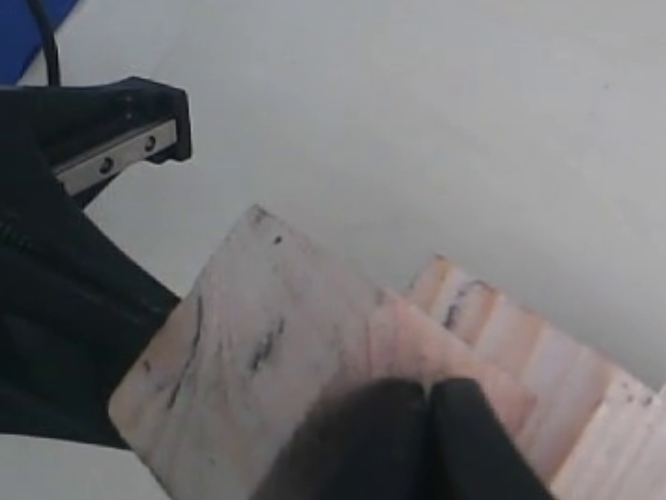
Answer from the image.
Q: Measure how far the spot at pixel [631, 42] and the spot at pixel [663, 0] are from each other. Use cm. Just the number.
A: 2.5
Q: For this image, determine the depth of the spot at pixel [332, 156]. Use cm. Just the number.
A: 55.5
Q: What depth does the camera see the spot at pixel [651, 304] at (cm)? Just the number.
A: 35.7
